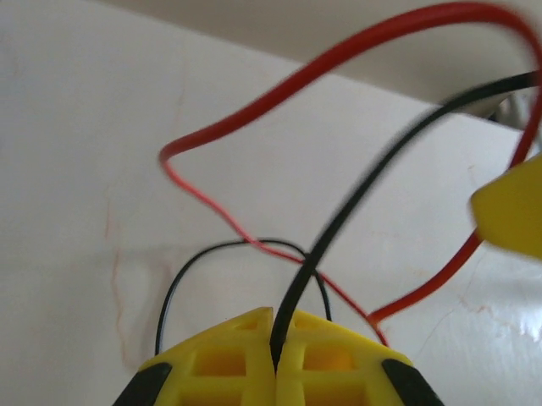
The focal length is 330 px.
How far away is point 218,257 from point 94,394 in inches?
3.59

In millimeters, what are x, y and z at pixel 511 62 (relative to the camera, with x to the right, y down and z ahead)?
(244, -143, 336)

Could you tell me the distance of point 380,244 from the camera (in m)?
0.231

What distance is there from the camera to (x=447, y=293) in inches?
8.77

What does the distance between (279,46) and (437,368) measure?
1.100ft

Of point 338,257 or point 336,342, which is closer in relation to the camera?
point 336,342

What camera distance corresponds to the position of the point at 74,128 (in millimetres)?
228

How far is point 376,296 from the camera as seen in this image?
8.33 inches

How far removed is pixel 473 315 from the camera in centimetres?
21.8

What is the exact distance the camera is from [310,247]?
219 mm

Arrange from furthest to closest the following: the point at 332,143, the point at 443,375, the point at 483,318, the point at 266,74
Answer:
the point at 266,74 → the point at 332,143 → the point at 483,318 → the point at 443,375

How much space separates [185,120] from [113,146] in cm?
5.5

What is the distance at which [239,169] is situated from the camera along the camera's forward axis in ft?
0.782

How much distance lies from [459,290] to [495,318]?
0.028 metres

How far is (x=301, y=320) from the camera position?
0.270ft

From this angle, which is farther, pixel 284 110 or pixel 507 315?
pixel 284 110

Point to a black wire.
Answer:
[356,203]

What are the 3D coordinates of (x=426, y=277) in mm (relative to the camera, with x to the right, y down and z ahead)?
(107, 52, 230)
